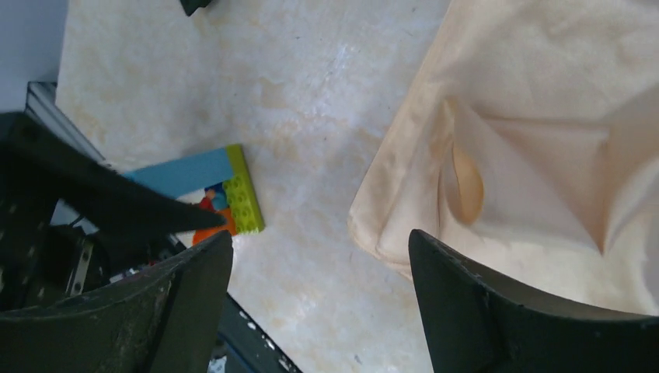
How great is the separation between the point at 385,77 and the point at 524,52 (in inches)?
3.79

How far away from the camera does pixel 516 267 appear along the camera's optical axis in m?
0.254

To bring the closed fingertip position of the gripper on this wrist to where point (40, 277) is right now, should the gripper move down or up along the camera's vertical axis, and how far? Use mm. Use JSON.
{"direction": "down", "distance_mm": 25}

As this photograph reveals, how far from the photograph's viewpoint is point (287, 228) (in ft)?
1.149

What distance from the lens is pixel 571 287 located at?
0.240m

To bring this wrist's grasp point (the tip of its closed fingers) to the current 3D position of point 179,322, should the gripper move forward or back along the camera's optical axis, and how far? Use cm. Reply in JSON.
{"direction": "back", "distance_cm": 5.6}

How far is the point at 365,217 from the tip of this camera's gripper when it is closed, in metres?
0.159

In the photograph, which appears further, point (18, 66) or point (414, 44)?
point (18, 66)

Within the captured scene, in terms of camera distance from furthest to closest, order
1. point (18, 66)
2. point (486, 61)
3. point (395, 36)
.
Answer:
point (18, 66)
point (395, 36)
point (486, 61)

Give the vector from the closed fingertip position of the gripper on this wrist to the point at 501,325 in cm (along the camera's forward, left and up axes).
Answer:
(-7.7, -4.1, -0.9)

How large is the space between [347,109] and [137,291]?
23.6 cm

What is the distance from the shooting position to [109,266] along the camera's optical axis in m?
0.402

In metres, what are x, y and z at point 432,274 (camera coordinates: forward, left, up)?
(0.117, -0.036, -0.030)

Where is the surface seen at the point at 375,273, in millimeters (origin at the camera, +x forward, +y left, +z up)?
(315, -43, -80)

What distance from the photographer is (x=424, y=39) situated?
245 mm

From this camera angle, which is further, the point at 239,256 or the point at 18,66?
the point at 18,66

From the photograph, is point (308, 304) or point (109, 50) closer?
point (308, 304)

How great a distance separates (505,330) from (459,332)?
1.03 inches

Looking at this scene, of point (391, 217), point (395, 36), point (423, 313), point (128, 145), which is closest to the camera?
point (423, 313)

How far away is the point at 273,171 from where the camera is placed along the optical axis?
1.114 ft

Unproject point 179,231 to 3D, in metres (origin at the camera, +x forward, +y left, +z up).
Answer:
(0.221, 0.100, -0.029)

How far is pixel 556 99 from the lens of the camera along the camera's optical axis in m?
0.218

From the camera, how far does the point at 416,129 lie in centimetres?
26.4

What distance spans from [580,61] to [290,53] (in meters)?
0.216

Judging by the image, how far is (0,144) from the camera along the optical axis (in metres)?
0.146

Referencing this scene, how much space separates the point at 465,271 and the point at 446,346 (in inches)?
1.06

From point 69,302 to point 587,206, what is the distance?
27.6 centimetres
